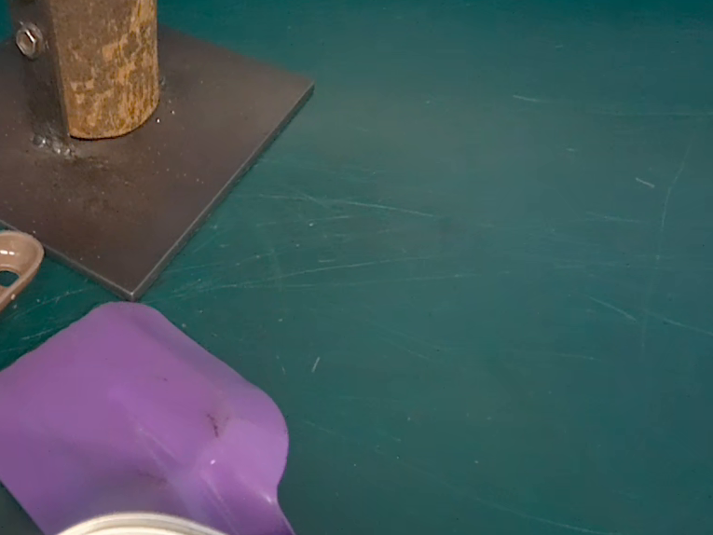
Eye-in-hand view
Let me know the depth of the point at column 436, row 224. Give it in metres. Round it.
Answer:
0.25 m, roughly.
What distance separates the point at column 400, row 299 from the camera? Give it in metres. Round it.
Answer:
0.23 m or so.
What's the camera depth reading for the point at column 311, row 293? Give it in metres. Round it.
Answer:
Around 0.22 m.
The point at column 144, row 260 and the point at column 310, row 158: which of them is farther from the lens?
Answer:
The point at column 310, row 158 is further.
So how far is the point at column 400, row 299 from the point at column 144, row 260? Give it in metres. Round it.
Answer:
Around 0.09 m.
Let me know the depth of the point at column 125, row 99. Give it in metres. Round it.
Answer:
I'd say 0.23 m.
